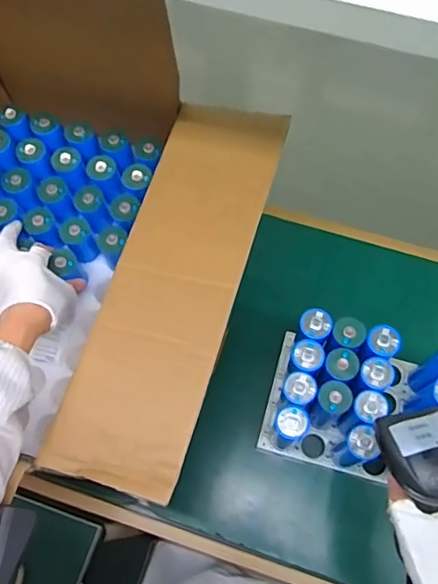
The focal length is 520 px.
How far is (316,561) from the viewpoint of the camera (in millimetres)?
672

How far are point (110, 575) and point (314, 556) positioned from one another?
40.8 cm

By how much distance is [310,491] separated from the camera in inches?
28.22

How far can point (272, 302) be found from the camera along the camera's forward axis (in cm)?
81.0

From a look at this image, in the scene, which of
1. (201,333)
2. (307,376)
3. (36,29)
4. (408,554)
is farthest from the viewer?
(36,29)

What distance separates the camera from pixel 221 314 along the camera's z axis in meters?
0.550

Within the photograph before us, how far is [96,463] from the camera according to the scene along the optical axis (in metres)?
0.501

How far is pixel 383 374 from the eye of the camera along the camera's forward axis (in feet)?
2.031

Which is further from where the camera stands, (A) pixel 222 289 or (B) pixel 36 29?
(B) pixel 36 29

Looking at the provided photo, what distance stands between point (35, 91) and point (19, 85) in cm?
2.3

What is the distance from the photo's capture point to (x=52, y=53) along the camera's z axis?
716mm

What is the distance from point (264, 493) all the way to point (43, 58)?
661 millimetres

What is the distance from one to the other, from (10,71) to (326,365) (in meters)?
0.581

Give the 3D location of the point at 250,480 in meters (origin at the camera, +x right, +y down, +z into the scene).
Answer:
(0.044, 0.263, 0.714)

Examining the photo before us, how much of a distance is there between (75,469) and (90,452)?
0.021 meters

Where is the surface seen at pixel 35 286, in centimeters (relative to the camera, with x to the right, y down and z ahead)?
(-21.0, -0.5, 60.8)

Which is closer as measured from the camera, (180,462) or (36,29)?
(180,462)

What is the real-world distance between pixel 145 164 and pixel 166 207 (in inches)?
5.00

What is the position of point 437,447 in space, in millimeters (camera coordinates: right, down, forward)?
(189, 135, 442)

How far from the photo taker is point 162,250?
0.604 metres

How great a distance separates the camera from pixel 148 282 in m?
0.586

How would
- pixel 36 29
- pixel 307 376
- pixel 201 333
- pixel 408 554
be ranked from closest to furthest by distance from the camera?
pixel 408 554 → pixel 201 333 → pixel 307 376 → pixel 36 29

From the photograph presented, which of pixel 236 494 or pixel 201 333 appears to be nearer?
pixel 201 333
